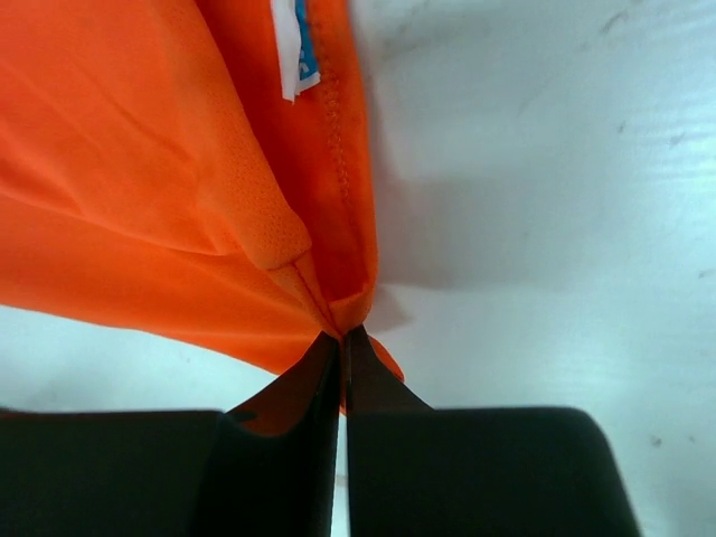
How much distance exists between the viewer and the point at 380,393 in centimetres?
8.6

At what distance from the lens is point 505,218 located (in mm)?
130

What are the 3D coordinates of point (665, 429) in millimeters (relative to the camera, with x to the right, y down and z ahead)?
(106, 55, 151)

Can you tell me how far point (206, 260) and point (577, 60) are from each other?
0.459ft

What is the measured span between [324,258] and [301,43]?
65mm

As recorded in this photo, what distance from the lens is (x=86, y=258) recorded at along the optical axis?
206 millimetres

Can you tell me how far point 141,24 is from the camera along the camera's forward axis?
0.130 metres

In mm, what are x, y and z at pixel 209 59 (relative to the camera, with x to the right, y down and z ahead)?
(-42, -60, 122)

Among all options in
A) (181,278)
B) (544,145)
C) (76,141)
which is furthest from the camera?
(181,278)

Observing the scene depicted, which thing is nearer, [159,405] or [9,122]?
[9,122]

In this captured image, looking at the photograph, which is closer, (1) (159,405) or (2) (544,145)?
(2) (544,145)

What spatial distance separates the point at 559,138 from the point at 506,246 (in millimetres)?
36

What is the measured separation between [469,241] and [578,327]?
0.150 feet

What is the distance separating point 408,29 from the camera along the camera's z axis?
110 mm

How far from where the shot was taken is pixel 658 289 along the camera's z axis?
0.124 m

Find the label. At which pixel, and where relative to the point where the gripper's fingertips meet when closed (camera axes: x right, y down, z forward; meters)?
[289,46], offset (-0.014, -0.080, -0.032)

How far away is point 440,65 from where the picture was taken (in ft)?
0.368

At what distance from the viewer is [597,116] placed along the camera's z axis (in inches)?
4.16
